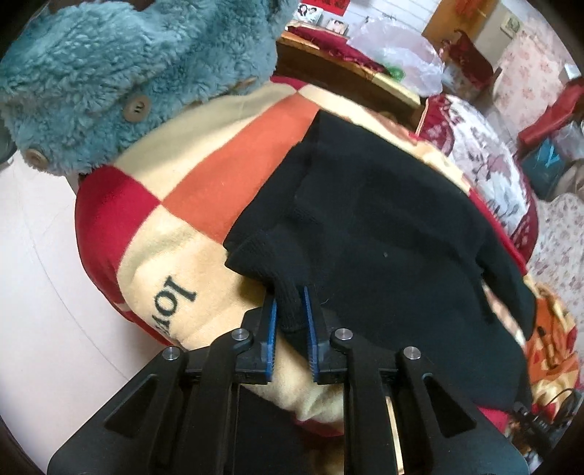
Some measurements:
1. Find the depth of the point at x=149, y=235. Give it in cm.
12.9
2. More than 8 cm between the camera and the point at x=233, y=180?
Yep
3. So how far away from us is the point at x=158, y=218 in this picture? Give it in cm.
13.6
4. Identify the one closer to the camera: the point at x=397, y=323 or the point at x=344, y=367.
point at x=344, y=367
